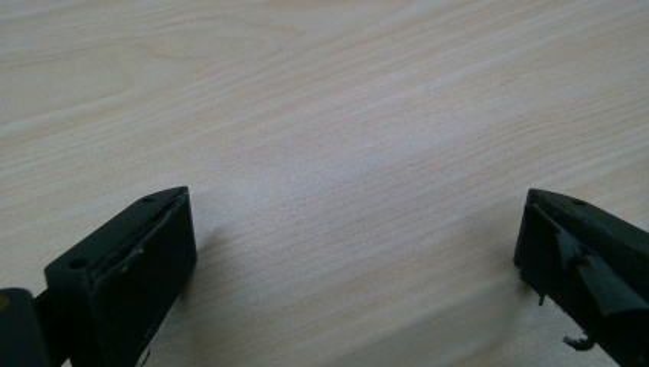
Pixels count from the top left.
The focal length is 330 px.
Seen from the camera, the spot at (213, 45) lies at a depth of 0.136 m.
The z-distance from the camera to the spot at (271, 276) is 0.096 m.
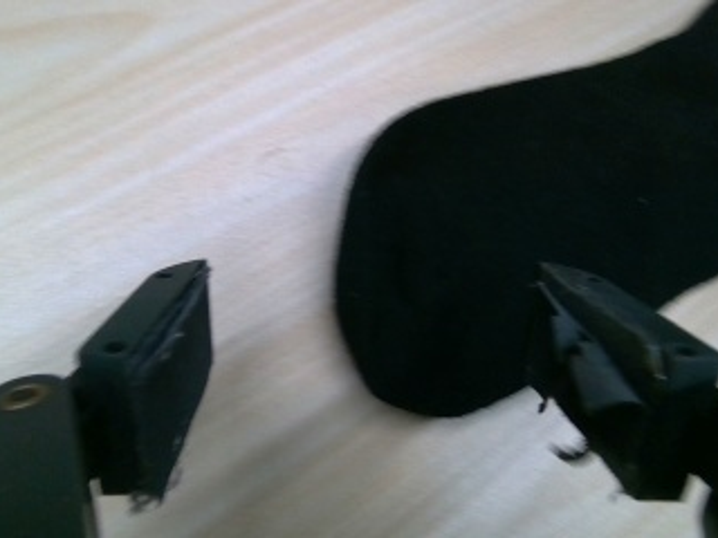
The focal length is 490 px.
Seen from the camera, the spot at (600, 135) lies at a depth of 0.161 m.
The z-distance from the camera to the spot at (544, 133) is 0.157 m.
